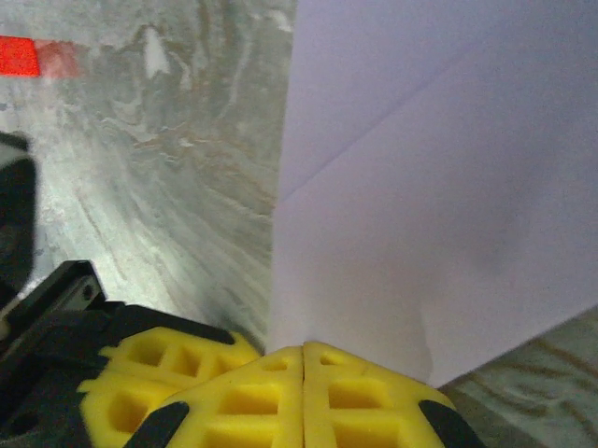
Query: What depth does the camera see the spot at [92, 325] at? A rough figure will do. Use a full sentence.
Result: In this image, the depth of the spot at [92, 325] is roughly 0.11m.
Query: The spot at [104, 231] is how far from the camera? A rough figure will do. Use a full sentence.
Result: In camera coordinates, the spot at [104, 231] has a depth of 0.27m.
Query: Tell me the distance from the viewpoint to the spot at [30, 374]. A rough figure will do. Use a full sentence.
Result: Looking through the camera, the spot at [30, 374] is about 0.10m away.
Query: How much greater is the camera distance to the spot at [249, 311] than to the spot at [377, 343]? A rough figure will do. Use a full sentence.
Result: The difference in camera distance, the spot at [249, 311] minus the spot at [377, 343], is 0.04m.
Query: What depth would a depth sensor at the camera report for the spot at [348, 208]? A rough figure will do. Tell me briefly.
Result: From the lens, the spot at [348, 208] is about 0.08m away.
Query: What's the camera depth reading for the spot at [348, 362]? A rough figure will do. Use a full sentence.
Result: The image puts the spot at [348, 362] at a depth of 0.08m.
